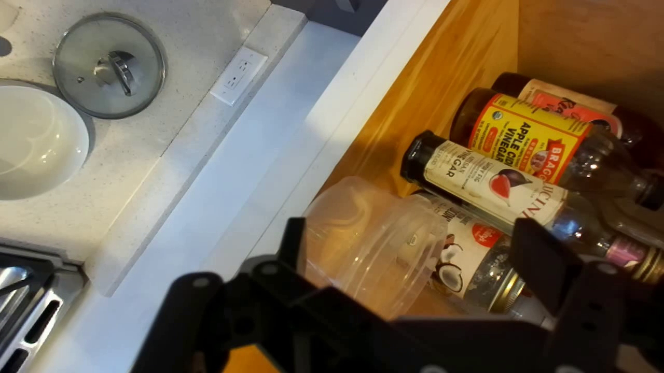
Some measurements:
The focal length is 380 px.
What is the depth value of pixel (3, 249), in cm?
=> 62.5 centimetres.
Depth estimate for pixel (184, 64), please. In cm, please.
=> 71.8 centimetres.
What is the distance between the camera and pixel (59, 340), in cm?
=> 72.3 centimetres.
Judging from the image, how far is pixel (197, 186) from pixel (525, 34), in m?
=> 0.594 metres.
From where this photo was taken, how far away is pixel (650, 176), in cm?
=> 32.9 centimetres.
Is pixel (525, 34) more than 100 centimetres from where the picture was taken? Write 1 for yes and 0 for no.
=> 0
